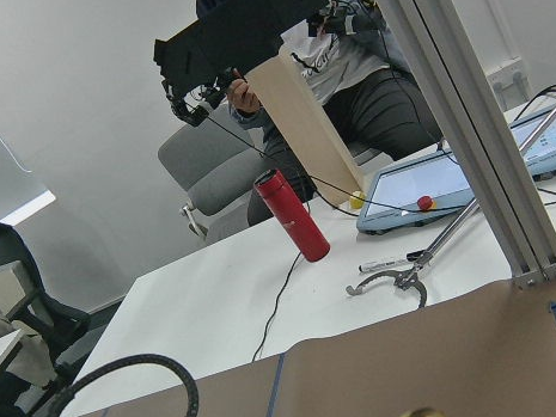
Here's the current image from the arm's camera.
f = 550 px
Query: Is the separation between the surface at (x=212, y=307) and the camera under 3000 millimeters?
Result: yes
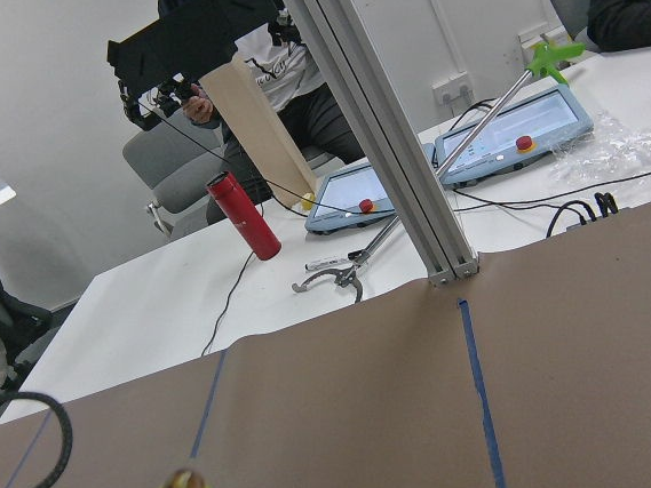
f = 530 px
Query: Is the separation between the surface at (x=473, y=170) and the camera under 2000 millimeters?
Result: yes
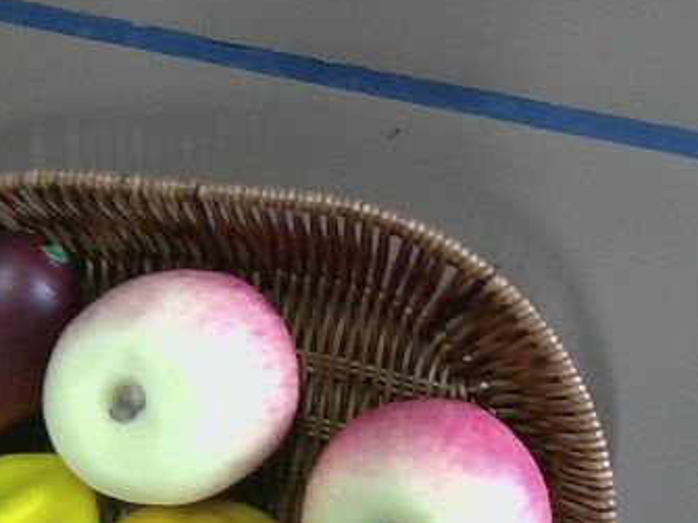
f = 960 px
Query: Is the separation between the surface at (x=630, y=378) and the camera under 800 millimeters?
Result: yes
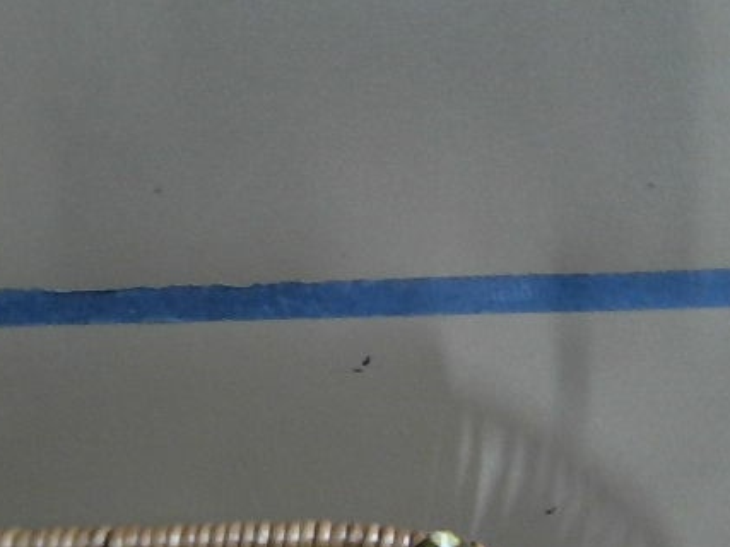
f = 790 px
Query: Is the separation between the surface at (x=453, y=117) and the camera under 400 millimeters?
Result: yes
